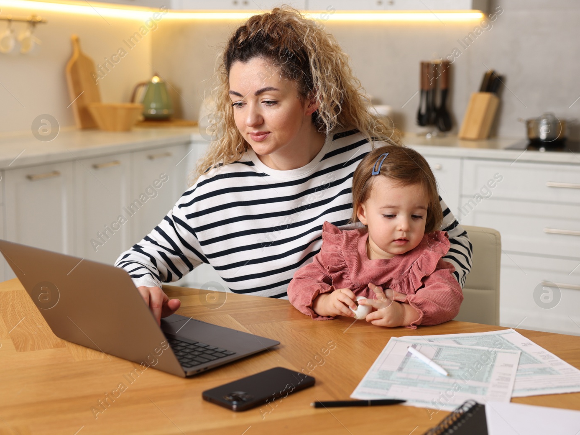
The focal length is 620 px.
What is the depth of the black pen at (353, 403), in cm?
79.6
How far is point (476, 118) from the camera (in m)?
3.150
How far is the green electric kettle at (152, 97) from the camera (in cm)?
365.4
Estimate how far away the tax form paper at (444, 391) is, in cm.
87.1
